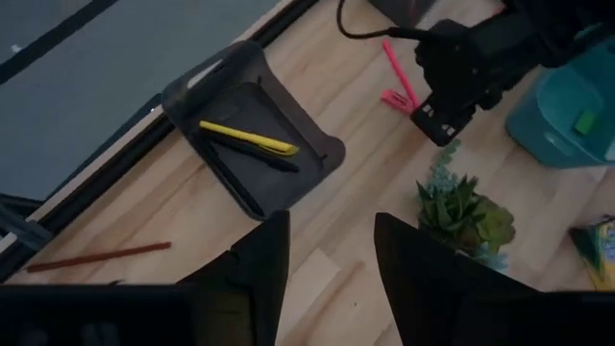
Question: In the photo, is the yellow pen located at (279, 147) further right or further left than the thin red-brown pencil located at (97, 258)?
[A] right
[B] left
Answer: [A] right

Question: Is it true that advancing the gripper 10 cm would make its fingertips undershoot the thin red-brown pencil located at (97, 258)?
[A] Yes
[B] No
Answer: [A] Yes

Question: To avoid the thin red-brown pencil located at (97, 258), does the gripper need to move down or up in the image?
[A] down
[B] up
Answer: [B] up

Question: Would the fingertips overshoot the yellow pen located at (279, 147) if the gripper advanced 13 cm?
[A] No
[B] Yes
Answer: [A] No

